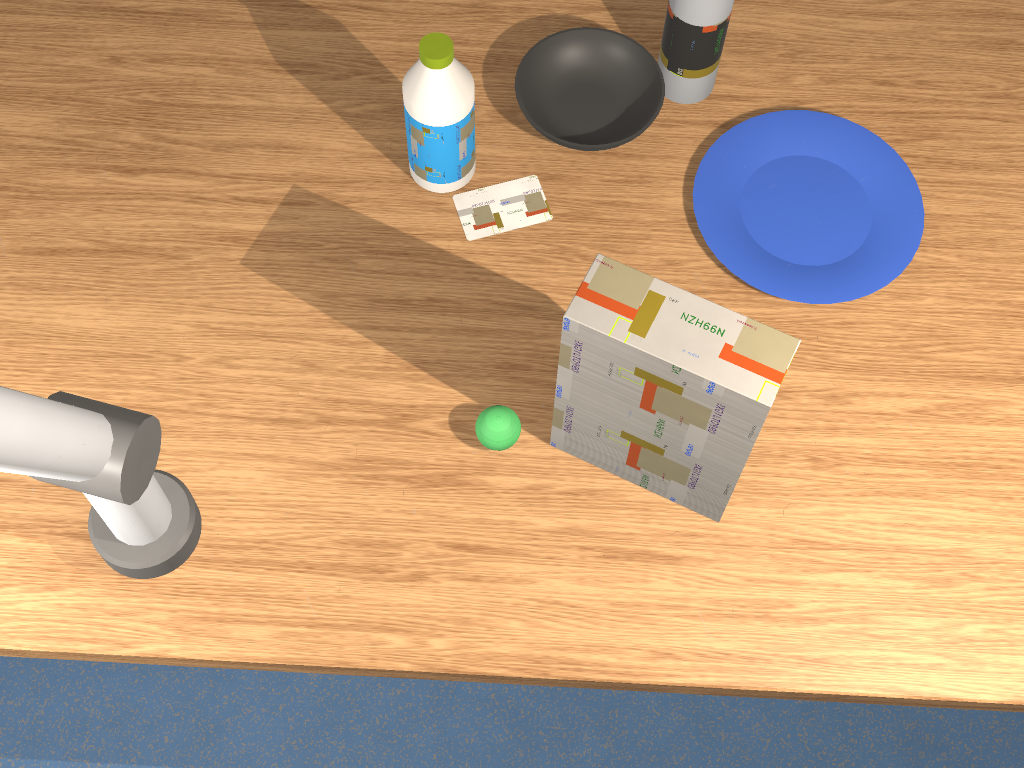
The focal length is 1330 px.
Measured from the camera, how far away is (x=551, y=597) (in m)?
1.115

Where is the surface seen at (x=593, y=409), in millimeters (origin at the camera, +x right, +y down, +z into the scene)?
(66, 21, 1072)

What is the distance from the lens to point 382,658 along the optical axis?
1.090m

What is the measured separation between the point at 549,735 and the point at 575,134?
991 mm

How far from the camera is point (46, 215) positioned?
127.2 cm

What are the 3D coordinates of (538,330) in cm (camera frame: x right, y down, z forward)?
(2.4, -4.9, 122.6)

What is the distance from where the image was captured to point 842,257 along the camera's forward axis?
1261 millimetres

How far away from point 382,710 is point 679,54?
110.8 centimetres

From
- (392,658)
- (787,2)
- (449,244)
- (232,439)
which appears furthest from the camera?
(787,2)

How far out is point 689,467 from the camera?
42.51 inches

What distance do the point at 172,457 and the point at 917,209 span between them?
73.1cm

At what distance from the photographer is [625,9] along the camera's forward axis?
1.395 meters

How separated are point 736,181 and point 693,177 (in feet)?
0.138

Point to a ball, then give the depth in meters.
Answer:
[498, 427], 1.140 meters

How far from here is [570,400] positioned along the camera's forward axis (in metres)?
1.078

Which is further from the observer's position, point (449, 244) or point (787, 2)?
point (787, 2)

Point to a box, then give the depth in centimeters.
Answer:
[664,385], 98.1 centimeters

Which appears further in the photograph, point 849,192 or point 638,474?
point 849,192

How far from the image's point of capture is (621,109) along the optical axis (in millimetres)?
1333
